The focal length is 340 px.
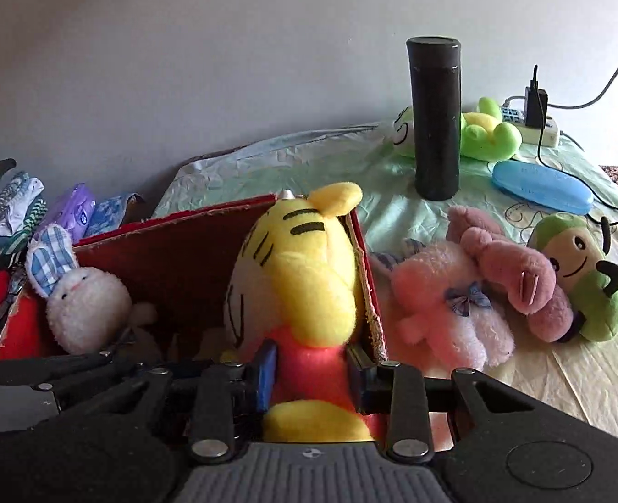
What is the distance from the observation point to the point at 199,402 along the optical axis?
71 millimetres

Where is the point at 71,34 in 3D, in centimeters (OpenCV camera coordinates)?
(-47.5, -44.0, 45.7)

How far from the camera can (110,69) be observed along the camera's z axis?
52.7cm

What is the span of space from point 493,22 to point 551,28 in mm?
147

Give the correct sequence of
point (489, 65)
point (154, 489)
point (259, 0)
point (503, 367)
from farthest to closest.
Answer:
point (489, 65), point (259, 0), point (503, 367), point (154, 489)

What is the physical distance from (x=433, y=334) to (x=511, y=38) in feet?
2.008

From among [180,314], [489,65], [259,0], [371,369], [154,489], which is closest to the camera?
[154,489]

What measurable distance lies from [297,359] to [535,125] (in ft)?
1.944

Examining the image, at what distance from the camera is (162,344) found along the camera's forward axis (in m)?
0.303

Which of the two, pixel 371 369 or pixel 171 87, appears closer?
pixel 371 369

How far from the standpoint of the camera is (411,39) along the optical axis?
0.321m

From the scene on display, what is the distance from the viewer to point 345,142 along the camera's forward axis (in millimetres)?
574

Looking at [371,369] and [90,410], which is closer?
[90,410]

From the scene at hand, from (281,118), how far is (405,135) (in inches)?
10.63

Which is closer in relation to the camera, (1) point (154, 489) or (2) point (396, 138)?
(1) point (154, 489)

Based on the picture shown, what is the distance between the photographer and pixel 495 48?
50.5cm

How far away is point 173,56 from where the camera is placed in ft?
1.734

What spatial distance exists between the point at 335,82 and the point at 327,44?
0.075m

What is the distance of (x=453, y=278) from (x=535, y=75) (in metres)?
0.443

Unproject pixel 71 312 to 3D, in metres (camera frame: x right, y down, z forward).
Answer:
(-0.188, 0.046, 0.221)

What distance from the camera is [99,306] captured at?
23.3 centimetres

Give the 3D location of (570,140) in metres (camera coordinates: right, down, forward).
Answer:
(0.503, -0.221, 0.496)

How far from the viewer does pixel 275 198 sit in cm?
25.1
